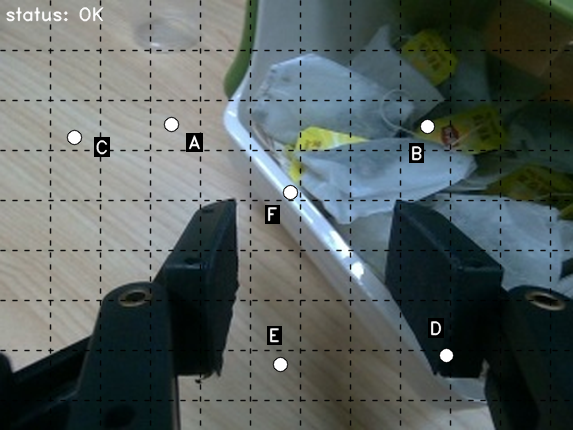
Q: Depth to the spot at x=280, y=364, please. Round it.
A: 16 cm
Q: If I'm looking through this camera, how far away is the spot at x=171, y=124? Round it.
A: 23 cm
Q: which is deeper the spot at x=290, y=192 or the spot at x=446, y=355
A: the spot at x=290, y=192
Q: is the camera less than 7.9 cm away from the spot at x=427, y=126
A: no
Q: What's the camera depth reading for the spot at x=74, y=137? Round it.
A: 22 cm
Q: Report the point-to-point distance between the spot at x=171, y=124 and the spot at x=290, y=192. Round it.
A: 13 cm
